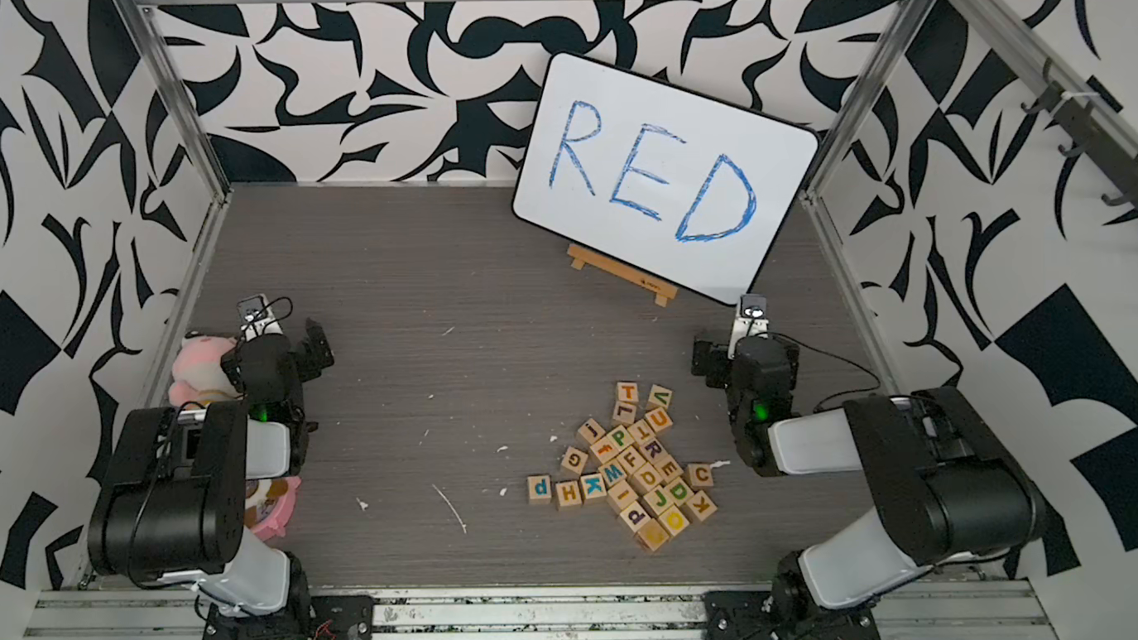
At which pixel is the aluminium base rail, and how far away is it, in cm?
(402, 628), 76.8 cm
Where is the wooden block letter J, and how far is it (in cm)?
(660, 499), 83.2 cm
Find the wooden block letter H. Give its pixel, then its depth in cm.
(568, 492), 83.5 cm
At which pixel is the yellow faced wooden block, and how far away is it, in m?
(650, 536), 0.803 m
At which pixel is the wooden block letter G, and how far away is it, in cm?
(573, 462), 85.9 cm
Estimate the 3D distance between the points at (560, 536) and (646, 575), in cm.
11.7
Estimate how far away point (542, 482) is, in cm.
84.3
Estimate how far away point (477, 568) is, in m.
0.807
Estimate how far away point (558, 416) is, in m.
0.933
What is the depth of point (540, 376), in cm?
97.4
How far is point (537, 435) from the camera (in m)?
0.914
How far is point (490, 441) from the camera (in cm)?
91.0
